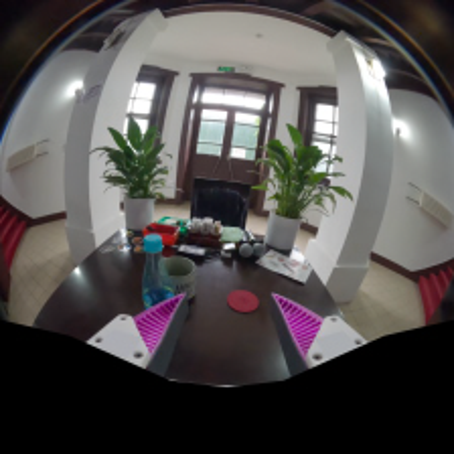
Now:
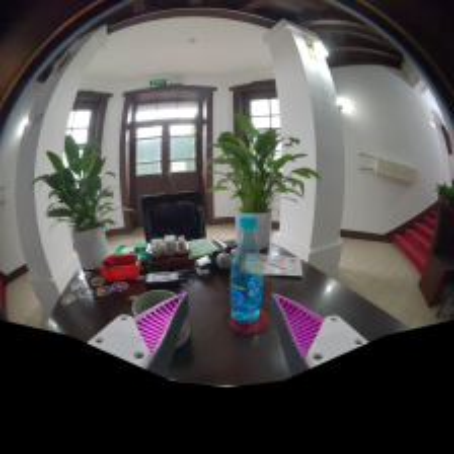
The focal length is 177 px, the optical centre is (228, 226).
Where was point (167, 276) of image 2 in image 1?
[196, 250]
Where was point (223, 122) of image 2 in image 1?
[288, 120]
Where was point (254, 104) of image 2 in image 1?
[320, 108]
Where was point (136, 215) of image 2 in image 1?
[187, 192]
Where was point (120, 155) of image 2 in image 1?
[183, 131]
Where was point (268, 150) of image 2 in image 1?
[309, 163]
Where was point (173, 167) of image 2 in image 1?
[233, 152]
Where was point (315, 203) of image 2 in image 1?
[351, 221]
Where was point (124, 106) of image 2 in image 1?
[191, 86]
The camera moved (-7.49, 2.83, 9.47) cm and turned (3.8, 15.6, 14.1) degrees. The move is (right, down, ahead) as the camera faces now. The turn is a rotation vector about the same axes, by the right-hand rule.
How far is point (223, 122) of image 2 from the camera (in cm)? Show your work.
In image 1: (288, 120)
Lens distortion: too large to triangulate
Estimated depth ≈ 313.2 cm
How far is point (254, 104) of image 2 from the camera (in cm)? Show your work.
In image 1: (320, 108)
Lens distortion: too large to triangulate
Estimated depth ≈ 309.0 cm
